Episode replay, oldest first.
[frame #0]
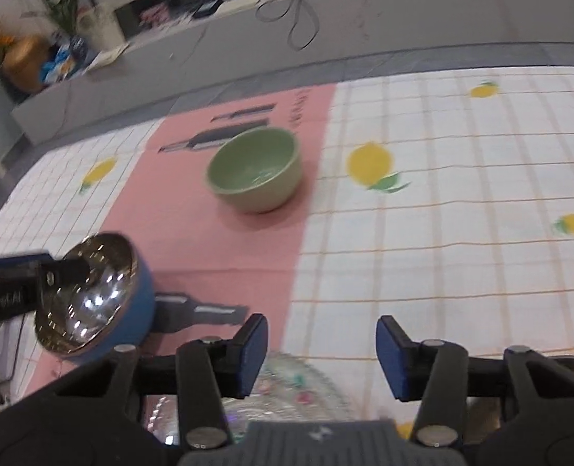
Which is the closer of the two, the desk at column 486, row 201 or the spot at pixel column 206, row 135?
Weighing the desk at column 486, row 201 against the spot at pixel column 206, row 135 for camera distance, the nearer is the desk at column 486, row 201.
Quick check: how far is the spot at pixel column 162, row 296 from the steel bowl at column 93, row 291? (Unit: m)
The actual distance between the spot at pixel column 162, row 296 and the steel bowl at column 93, row 291 is close to 0.061 metres.
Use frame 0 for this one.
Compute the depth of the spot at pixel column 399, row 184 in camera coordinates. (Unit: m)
The spot at pixel column 399, row 184 sits 0.330 metres from the camera.
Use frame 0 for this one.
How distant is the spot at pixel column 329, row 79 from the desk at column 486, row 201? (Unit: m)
distance from the desk at column 486, row 201 to the spot at pixel column 329, row 79 is roughly 1.158 metres
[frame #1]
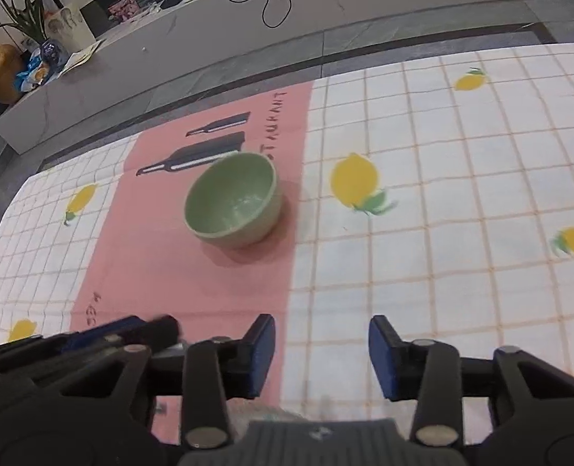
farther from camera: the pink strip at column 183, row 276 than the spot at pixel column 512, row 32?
No.
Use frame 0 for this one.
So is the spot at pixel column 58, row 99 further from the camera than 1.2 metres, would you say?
Yes.
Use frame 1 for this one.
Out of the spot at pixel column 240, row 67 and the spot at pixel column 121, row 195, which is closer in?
Of the spot at pixel column 240, row 67 and the spot at pixel column 121, row 195, the shallower in depth is the spot at pixel column 121, row 195.
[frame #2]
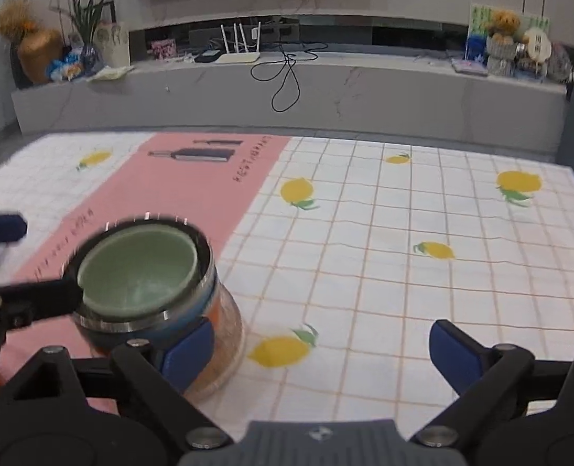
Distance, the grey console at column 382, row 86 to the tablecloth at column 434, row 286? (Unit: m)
The direct distance between the grey console at column 382, row 86 and the tablecloth at column 434, row 286 works out to 1.346 metres.
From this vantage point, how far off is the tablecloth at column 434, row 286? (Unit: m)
The camera depth at the tablecloth at column 434, row 286 is 0.312 metres.
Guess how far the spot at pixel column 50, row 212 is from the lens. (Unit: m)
Relative to the camera, the spot at pixel column 50, row 212 sits at a depth of 0.456 metres.
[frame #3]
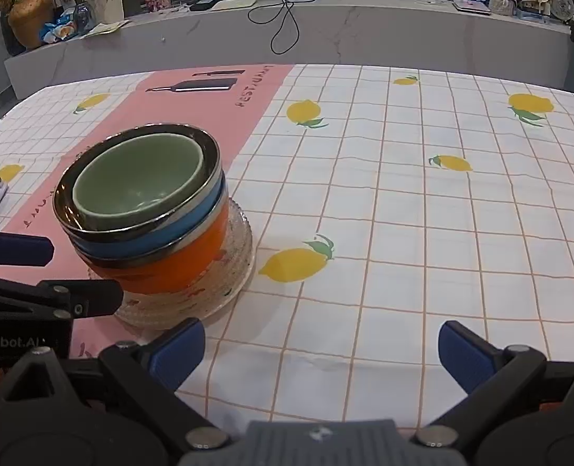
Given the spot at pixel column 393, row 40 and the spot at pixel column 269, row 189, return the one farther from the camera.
Of the spot at pixel column 393, row 40 and the spot at pixel column 269, row 189, the one with the larger depth is the spot at pixel column 393, row 40.
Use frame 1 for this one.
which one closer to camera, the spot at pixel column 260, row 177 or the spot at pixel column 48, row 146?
Between the spot at pixel column 260, row 177 and the spot at pixel column 48, row 146, the one more in the foreground is the spot at pixel column 260, row 177.
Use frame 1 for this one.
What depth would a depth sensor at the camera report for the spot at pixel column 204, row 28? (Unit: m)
The distance from the camera to the spot at pixel column 204, row 28 comes out to 1.344 metres.
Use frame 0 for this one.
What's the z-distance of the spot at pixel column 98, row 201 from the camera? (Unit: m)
The camera sees the spot at pixel column 98, row 201 at a depth of 0.481 metres.
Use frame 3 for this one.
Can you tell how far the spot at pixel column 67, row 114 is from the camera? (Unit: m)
The camera is separated from the spot at pixel column 67, row 114 by 0.502 metres.
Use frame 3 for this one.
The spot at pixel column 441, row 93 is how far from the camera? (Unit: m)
Looking through the camera, the spot at pixel column 441, row 93 is about 0.417 metres away.
